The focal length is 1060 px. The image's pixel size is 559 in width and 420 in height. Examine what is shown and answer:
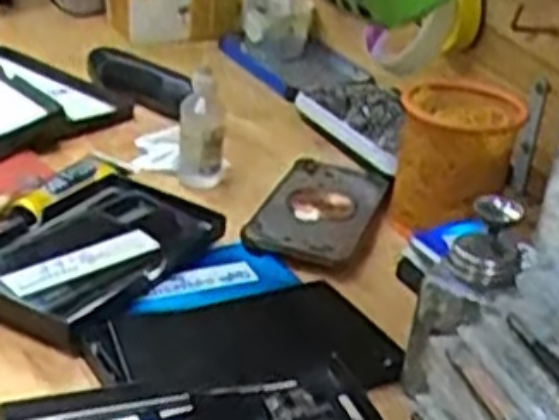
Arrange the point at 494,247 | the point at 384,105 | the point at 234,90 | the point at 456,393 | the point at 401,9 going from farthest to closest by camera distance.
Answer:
1. the point at 234,90
2. the point at 384,105
3. the point at 494,247
4. the point at 456,393
5. the point at 401,9

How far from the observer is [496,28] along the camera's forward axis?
0.815 meters

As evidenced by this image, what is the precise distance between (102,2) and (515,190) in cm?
46.6

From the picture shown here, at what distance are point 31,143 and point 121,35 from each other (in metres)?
0.305

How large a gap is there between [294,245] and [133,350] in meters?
0.154

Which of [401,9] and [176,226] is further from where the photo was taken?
[176,226]

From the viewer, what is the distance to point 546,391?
44.3cm

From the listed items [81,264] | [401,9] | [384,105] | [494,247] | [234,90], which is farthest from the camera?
[234,90]

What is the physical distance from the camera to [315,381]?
0.571 m

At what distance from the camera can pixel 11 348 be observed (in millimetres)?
603

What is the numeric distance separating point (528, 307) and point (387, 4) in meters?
0.162

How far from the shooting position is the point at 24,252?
66.0 centimetres

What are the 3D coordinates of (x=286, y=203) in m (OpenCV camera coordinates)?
(0.005, -0.004, 0.752)

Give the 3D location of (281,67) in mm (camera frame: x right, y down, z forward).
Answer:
(1, -131, 996)

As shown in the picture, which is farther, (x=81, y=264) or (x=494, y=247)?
(x=81, y=264)

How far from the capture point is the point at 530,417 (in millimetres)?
445

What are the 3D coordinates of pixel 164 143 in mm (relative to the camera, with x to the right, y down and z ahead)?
(-89, -51, 815)

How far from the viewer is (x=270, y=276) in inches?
26.87

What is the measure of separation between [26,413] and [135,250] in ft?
0.575

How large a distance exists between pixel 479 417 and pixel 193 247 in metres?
0.279

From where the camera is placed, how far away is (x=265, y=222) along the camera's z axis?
0.728m

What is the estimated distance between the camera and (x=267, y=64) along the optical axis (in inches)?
39.15

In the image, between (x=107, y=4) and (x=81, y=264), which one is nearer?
(x=81, y=264)
